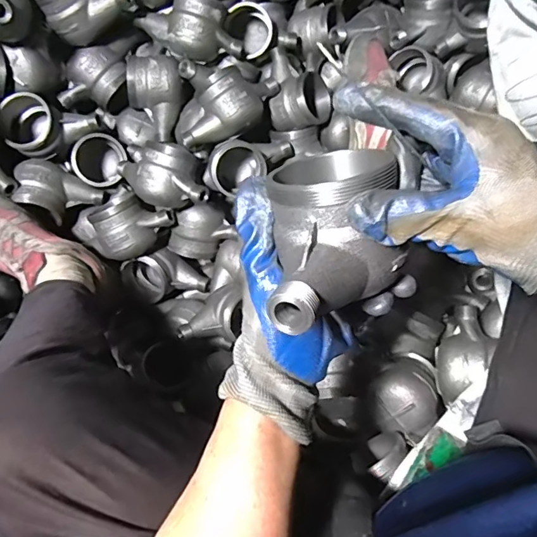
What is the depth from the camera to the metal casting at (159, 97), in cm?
74.2
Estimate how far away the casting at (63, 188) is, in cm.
69.5
